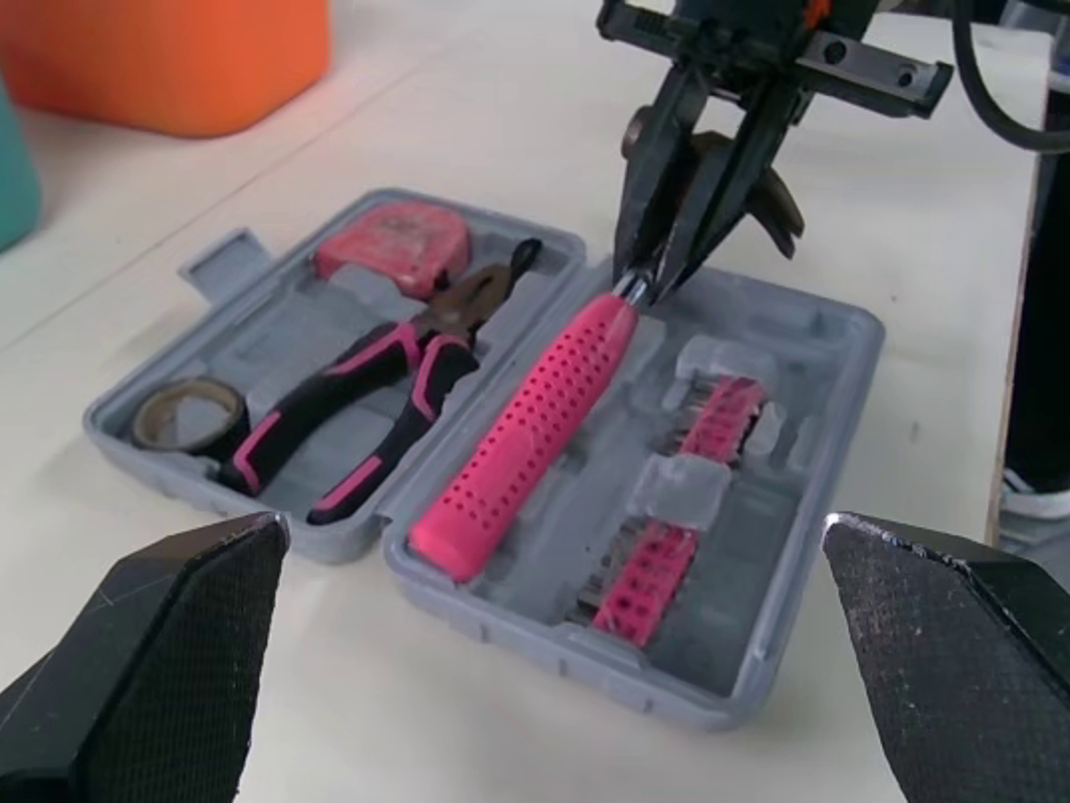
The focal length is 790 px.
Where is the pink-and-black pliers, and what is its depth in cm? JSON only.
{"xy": [368, 386], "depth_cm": 30.5}
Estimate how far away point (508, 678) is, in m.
0.23
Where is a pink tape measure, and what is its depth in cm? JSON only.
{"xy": [388, 244], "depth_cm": 35.6}
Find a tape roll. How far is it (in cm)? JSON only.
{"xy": [174, 414], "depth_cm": 29.7}
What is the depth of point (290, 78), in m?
0.51
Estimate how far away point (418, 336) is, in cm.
31.8
